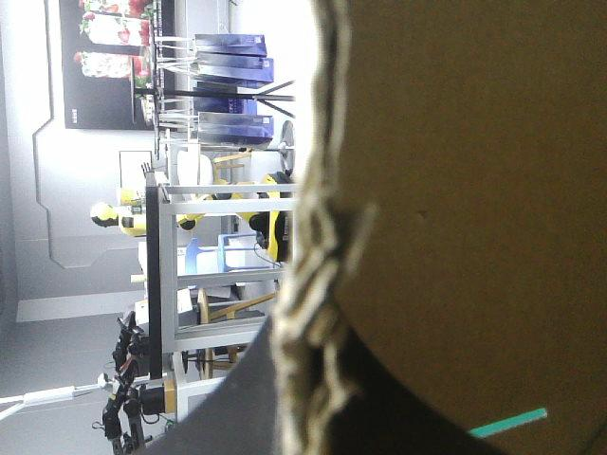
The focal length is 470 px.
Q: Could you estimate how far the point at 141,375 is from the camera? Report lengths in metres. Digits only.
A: 2.05
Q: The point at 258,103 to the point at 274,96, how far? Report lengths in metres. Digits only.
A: 0.14
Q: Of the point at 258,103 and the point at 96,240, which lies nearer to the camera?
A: point at 258,103
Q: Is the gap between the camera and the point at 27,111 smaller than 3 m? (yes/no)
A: No.
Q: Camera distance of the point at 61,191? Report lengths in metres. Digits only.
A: 5.35
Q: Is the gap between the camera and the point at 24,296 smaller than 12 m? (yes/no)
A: Yes.
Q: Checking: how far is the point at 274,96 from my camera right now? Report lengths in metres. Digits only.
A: 2.49
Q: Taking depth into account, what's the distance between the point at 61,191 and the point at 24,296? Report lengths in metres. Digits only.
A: 1.30
